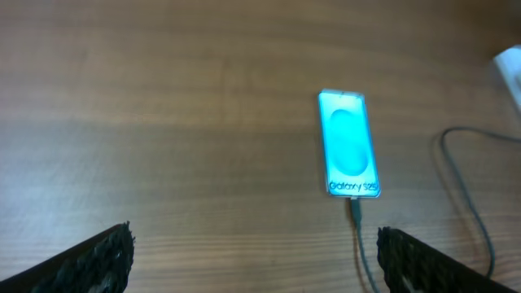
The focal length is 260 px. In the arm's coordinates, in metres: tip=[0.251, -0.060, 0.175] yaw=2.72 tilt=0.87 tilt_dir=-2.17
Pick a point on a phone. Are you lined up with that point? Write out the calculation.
Phone: pixel (352, 175)
Where the gripper would land, going straight down: (218, 251)
Error right in the picture ~ 0.158 m
Error up in the picture ~ 0.090 m
Picture right, in the arm's axes = (cos(yaw), sin(yaw)) = (cos(2.72), sin(2.72)) = (-0.912, 0.409)
Picture up, in the arm's axes = (-sin(yaw), cos(yaw)) = (-0.409, -0.912)
Move = error right * picture right + error up * picture up = 0.158 * (-0.912, 0.409) + 0.090 * (-0.409, -0.912) = (-0.181, -0.017) m
Target = tip + move = (0.251, -0.060) + (-0.181, -0.017) = (0.070, -0.077) m
Length of the move = sqrt((-0.181)**2 + (-0.017)**2) = 0.182 m
Lined up (within 0.02 m)? 0.182 >= 0.02, so no
